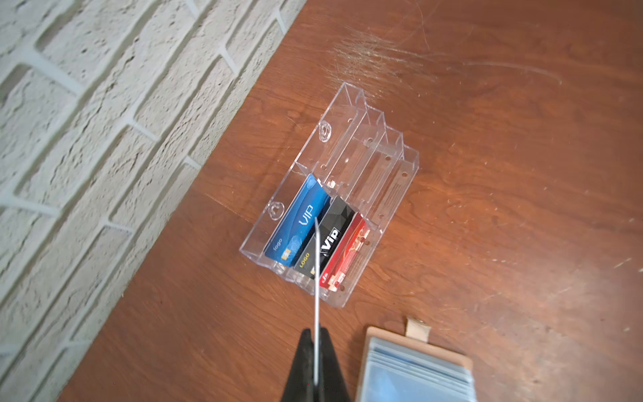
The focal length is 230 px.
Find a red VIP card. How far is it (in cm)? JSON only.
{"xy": [347, 250], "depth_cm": 26.7}
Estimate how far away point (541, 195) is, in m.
0.259
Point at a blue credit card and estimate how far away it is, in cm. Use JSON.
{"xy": [291, 236], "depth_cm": 23.6}
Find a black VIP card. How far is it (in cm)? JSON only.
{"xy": [336, 221], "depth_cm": 25.2}
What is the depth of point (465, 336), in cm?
24.0
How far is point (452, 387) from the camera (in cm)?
21.4
